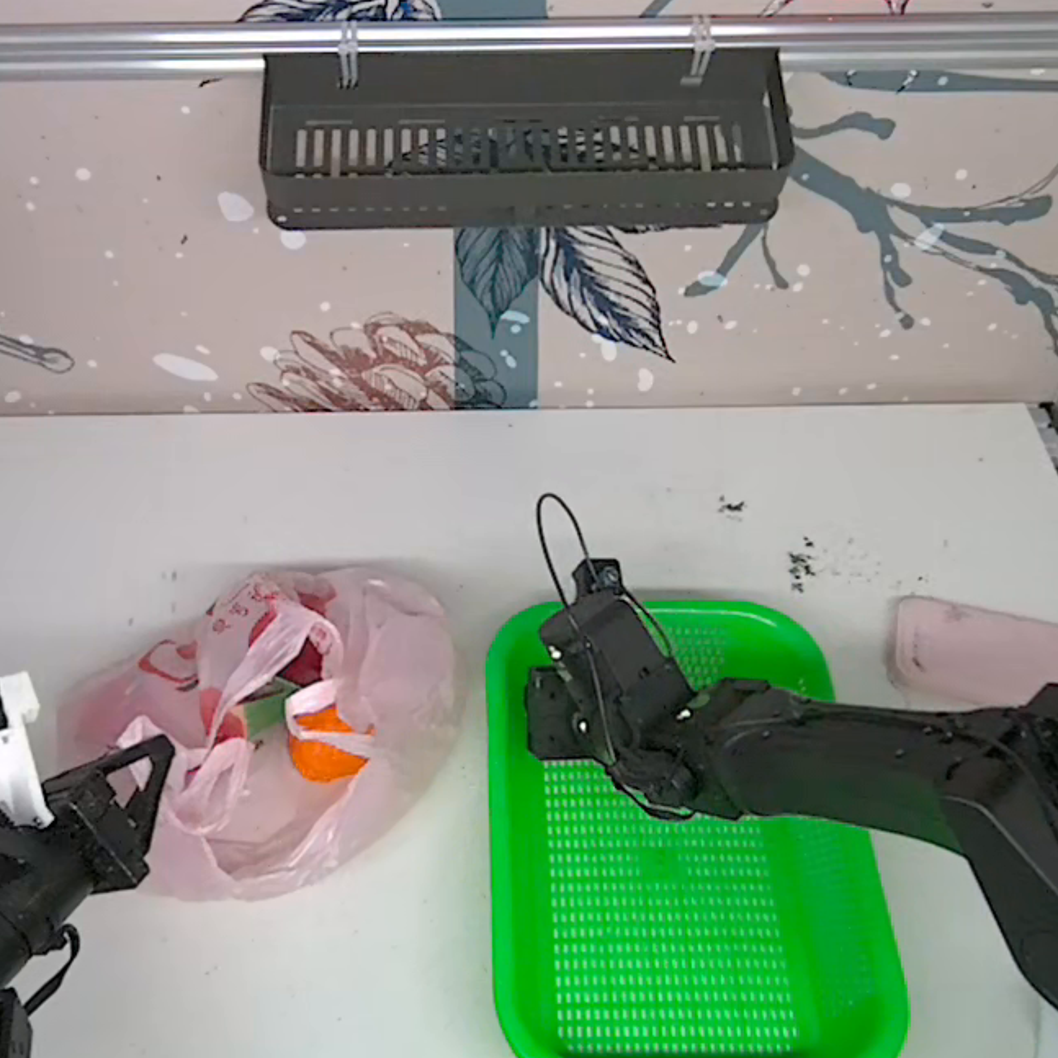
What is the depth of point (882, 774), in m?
0.585
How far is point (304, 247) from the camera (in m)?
1.150
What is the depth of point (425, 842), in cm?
94.4
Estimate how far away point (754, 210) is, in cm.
94.3
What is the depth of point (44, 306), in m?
1.221
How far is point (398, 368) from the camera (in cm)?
125.6
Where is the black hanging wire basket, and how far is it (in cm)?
(350, 139), 97.4 cm
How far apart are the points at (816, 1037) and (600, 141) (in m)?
0.769
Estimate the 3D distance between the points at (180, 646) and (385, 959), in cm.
29.3
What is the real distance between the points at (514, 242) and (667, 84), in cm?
23.0
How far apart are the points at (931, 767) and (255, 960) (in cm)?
53.3
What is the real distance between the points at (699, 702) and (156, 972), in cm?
45.6
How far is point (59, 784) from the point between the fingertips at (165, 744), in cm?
8.6
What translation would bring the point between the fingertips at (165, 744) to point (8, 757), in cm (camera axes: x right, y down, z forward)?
-6.7, -1.0, -9.2
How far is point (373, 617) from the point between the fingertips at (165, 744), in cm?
19.9
